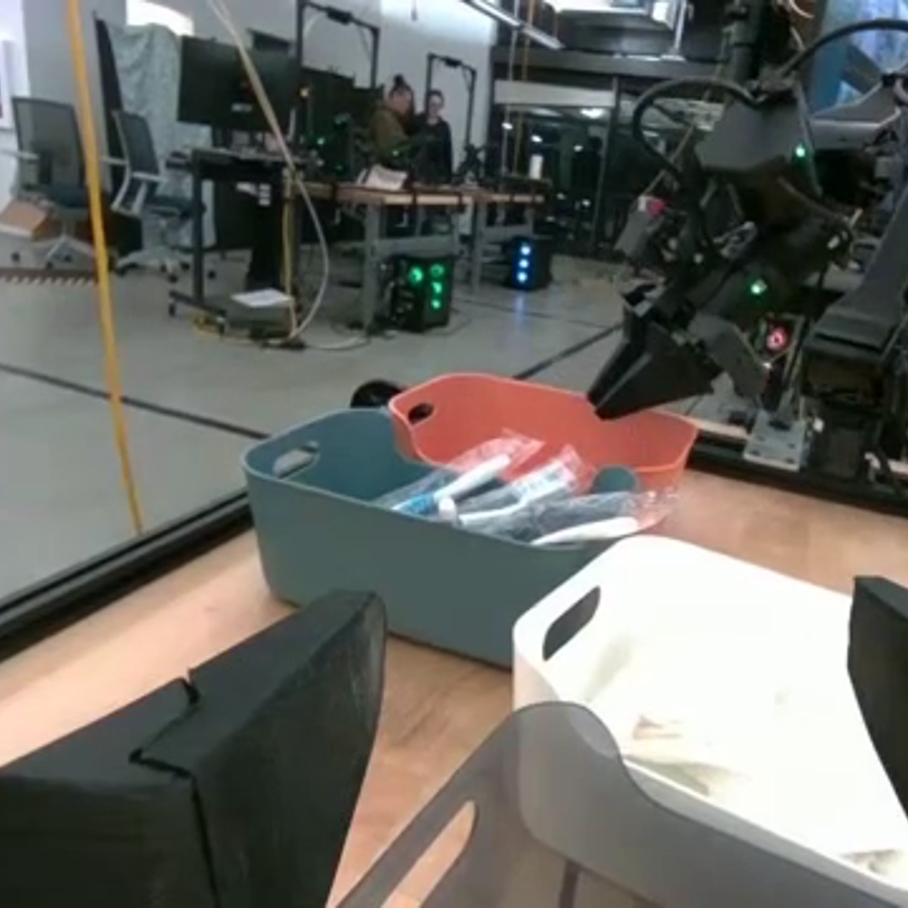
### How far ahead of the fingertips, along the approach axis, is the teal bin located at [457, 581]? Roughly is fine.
25 centimeters

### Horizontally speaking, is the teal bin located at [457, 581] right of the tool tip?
No

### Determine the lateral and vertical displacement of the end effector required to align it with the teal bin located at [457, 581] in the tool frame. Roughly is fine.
Left 5 centimeters, then down 13 centimeters

